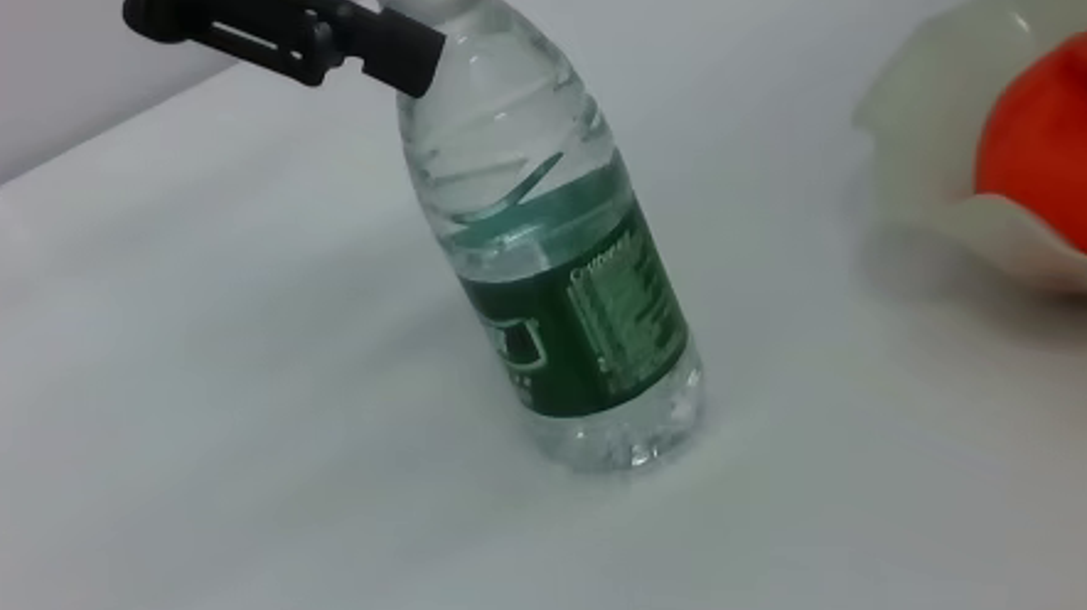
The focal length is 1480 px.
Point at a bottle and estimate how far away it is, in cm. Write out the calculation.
Position in the image: (510, 146)
Endpoints: (434, 228), (617, 148)
Apparent size = √((617 − 434)² + (228 − 148)²) = 200 px
Real size ≈ 5.9 cm
Distance from the camera = focal length × real size ÷ apparent size = 1480 × 5.9 ÷ 200 = 43.7 cm
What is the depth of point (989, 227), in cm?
42.7
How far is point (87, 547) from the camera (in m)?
0.541
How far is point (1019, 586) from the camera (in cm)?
38.2
